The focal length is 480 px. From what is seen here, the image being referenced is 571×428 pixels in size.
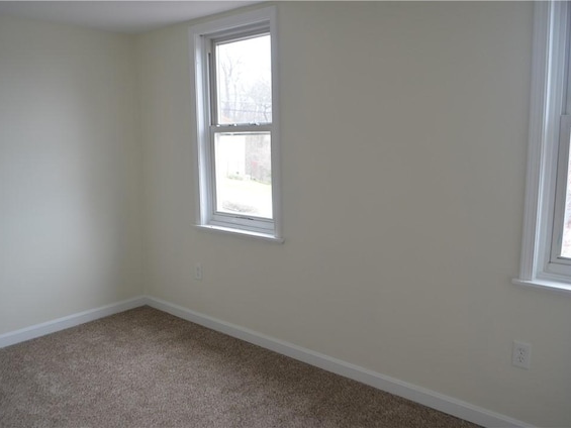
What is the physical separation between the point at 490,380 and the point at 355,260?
0.89 metres

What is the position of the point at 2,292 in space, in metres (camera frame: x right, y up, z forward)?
(-1.96, -0.54, 3.30)

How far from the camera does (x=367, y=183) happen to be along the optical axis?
2.61m

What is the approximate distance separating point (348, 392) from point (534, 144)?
1.59 m

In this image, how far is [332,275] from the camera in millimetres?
2835

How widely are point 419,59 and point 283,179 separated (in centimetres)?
107

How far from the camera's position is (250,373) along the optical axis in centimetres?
290

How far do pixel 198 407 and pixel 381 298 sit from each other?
114 cm

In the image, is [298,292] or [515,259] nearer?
[515,259]

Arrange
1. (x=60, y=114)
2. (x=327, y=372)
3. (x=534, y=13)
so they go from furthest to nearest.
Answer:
(x=60, y=114) → (x=327, y=372) → (x=534, y=13)

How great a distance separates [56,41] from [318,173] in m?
2.17

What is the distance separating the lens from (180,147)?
12.0ft

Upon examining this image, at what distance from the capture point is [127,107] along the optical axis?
12.8ft

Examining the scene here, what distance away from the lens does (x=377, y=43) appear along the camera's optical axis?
2484 mm

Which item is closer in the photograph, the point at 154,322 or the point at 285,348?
the point at 285,348

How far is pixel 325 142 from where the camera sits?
109 inches

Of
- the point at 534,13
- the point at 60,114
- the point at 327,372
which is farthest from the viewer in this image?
the point at 60,114

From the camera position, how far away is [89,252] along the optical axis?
3.78 m

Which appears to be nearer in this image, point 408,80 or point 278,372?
point 408,80

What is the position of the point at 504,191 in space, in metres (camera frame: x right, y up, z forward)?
(0.98, 0.10, 2.16)

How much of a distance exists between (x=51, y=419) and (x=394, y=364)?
5.99 feet

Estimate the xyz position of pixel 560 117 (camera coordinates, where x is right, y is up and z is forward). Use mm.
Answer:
(1146, 402, 2026)

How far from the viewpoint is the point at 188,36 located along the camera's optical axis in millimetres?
3417
